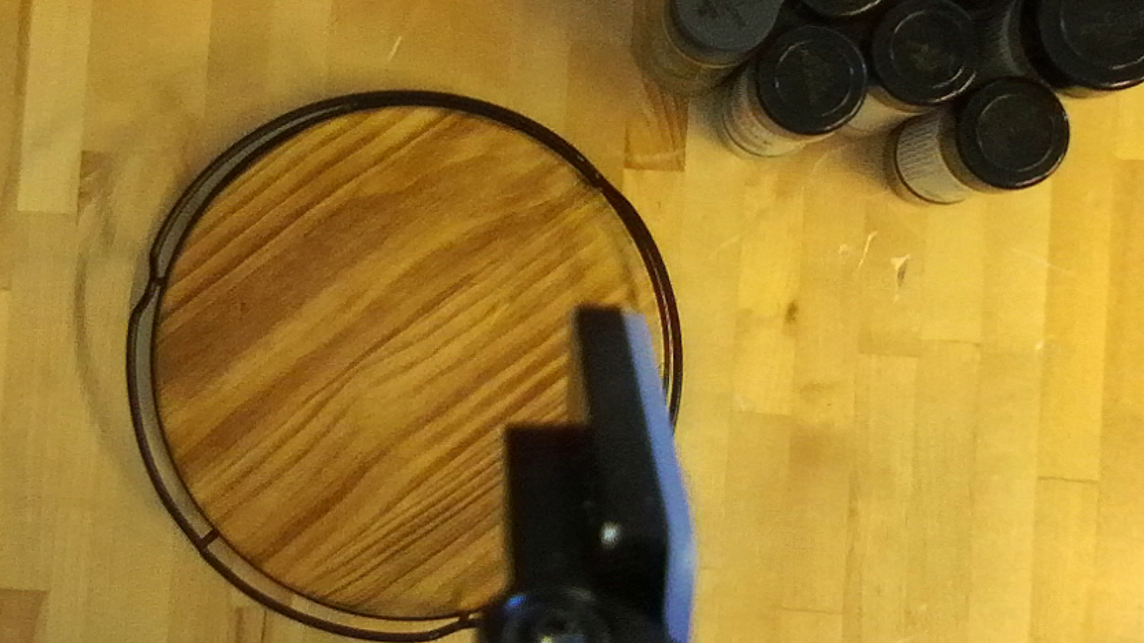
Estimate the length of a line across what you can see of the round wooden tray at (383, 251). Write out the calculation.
True size ≈ 24.5 cm
Opposite edges: (196, 544), (571, 149)
Apparent size = √((571 - 196)² + (544 - 149)²) = 545 px
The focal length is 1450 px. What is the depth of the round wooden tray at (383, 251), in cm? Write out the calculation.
Depth = focal length · true size / apparent size = 1450 · 24.5 / 545 = 65.2 cm
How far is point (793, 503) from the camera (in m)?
0.67
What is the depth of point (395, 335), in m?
0.65
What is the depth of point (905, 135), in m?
0.63
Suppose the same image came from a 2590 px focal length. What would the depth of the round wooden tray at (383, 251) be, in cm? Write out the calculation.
Depth = focal length · true size / apparent size = 2590 · 24.5 / 545 = 116.4 cm
